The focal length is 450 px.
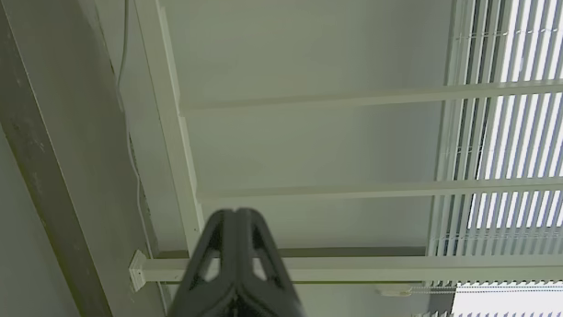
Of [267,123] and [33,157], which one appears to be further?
[267,123]

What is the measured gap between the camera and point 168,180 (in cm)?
111.4

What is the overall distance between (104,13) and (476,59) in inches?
29.00

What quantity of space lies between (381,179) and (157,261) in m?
0.581

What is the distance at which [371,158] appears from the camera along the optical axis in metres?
1.129

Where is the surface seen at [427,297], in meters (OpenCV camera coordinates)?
(0.353, 0.340, 1.129)

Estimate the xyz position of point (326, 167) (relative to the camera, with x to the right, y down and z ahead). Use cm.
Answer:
(10.6, 2.3, 114.4)

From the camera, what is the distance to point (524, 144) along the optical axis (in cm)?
94.2

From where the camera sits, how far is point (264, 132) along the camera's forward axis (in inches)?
43.42

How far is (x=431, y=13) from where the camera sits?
3.200ft

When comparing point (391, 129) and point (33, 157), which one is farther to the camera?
point (391, 129)

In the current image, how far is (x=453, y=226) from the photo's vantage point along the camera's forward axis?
1066 mm

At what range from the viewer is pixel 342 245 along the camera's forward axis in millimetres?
1214

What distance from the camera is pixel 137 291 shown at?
1.009 m

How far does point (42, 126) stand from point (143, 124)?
0.368m

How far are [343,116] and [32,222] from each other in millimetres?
705

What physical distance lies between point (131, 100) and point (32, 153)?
344mm

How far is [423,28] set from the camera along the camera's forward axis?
0.991 metres

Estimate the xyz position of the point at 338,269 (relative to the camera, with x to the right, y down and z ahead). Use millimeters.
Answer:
(123, 242, 990)

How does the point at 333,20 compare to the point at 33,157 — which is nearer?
the point at 33,157

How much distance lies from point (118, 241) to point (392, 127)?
67.2cm
